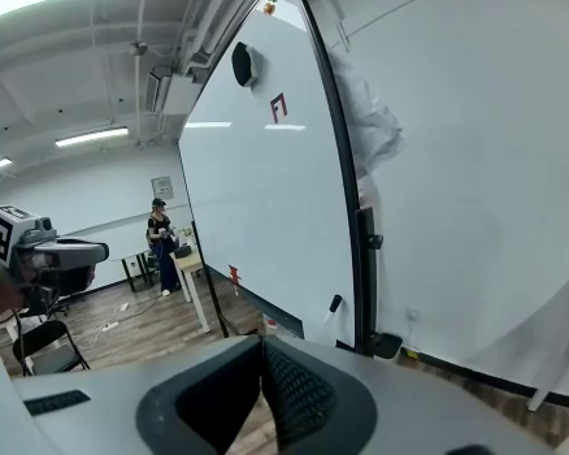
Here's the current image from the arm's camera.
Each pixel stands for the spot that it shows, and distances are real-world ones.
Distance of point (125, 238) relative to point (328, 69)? about 4.872 meters
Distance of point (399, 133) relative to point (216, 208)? about 0.773 meters
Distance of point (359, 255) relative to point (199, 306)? about 1.815 meters
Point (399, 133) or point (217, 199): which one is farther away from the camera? point (217, 199)
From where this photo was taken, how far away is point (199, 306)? about 1.708 meters
